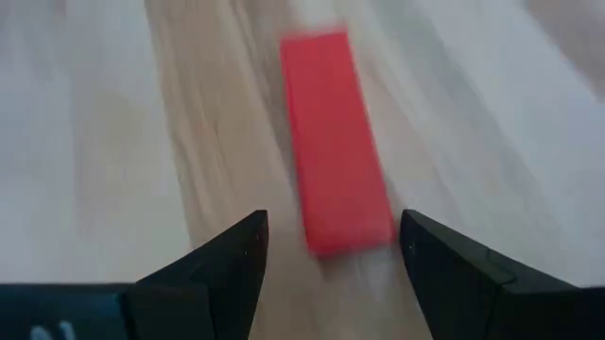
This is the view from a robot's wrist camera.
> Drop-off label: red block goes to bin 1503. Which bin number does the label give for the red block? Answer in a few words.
Bin 1503
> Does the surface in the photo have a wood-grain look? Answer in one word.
Yes
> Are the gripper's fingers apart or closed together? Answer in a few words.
Apart, with a gap between
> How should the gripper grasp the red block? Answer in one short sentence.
Line the fingers up with its two long sides and squeeze gently.
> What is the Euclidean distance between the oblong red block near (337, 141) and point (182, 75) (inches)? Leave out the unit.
3.5
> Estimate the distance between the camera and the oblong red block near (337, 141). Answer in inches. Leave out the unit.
4.6
